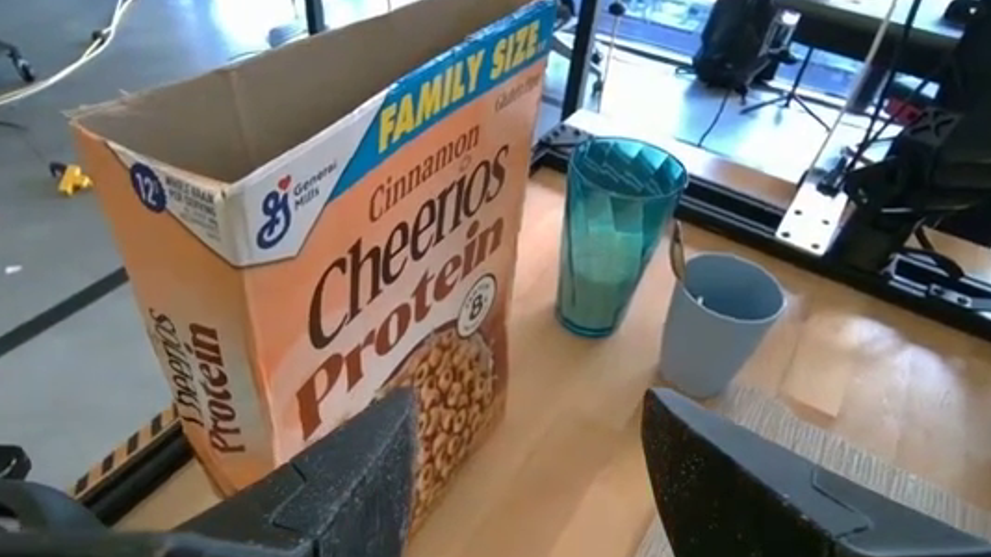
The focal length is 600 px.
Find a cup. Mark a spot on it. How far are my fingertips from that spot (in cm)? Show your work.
Where the fingertips would meet: at (529, 410), depth ≈ 11.0 cm
Cup: at (626, 177), depth ≈ 49.5 cm
Forward = object depth − fingertip depth = 49.5 − 11.0 = 38.5 cm
Right of the fingertips ≈ 11.6 cm
Down from the fingertips ≈ -12.5 cm
Total distance = √(forward² + right² + down²) = √(38.5² + 11.6² + (-12.5)²) = 42.1 cm
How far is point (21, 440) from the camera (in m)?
1.375
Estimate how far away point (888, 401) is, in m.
0.506
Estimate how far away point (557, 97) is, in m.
2.862
